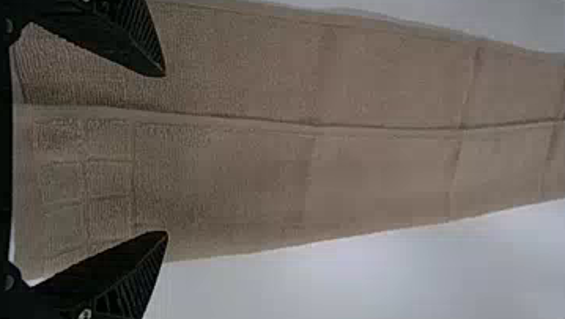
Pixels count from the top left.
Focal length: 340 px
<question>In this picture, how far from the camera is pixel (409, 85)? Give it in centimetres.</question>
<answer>Pixel (409, 85) sits 33.6 centimetres from the camera.</answer>
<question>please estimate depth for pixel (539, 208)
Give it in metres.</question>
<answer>Seen from the camera, pixel (539, 208) lies at a depth of 0.511 metres.</answer>
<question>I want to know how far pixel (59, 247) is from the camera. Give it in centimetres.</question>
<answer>Relative to the camera, pixel (59, 247) sits at a depth of 25.4 centimetres.</answer>
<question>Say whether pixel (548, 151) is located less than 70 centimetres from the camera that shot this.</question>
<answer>yes</answer>
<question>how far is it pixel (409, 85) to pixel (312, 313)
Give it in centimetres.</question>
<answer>Going straight from pixel (409, 85) to pixel (312, 313) covers 26.8 centimetres.</answer>
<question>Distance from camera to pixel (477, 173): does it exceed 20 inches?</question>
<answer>no</answer>
